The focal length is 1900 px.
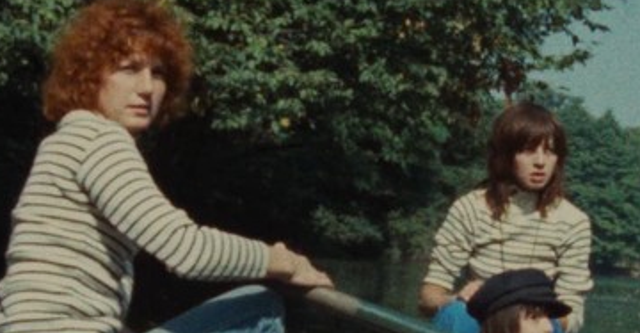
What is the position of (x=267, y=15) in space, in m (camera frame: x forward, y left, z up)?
(19.53, 0.54, 1.55)

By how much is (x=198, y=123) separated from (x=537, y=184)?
54.7 feet

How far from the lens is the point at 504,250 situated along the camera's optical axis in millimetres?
6922

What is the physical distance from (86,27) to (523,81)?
1892 centimetres

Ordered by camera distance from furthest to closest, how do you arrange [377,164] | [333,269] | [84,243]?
1. [333,269]
2. [377,164]
3. [84,243]

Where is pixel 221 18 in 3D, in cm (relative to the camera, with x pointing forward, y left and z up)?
(1897, 98, 147)

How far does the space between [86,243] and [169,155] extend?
69.2 feet

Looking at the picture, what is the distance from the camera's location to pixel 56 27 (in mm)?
17525

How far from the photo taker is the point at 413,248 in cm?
7237

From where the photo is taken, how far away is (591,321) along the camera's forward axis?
3831 cm

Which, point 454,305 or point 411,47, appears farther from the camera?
point 411,47

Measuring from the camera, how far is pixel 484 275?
22.9 feet

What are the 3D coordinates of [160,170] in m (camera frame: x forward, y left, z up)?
(25.59, 2.14, -0.05)

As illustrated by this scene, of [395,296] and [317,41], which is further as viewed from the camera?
[395,296]

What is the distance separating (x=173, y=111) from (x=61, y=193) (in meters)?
0.49

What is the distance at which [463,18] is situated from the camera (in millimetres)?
19899

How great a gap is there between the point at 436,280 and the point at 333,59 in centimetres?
1317

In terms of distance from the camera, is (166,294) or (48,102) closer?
(48,102)

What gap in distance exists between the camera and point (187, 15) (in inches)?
724

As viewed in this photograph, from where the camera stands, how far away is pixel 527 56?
21.9 meters

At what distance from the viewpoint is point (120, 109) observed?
457 cm

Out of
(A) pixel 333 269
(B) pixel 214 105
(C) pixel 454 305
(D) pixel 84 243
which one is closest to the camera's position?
(D) pixel 84 243

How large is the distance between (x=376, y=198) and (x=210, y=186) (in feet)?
55.5
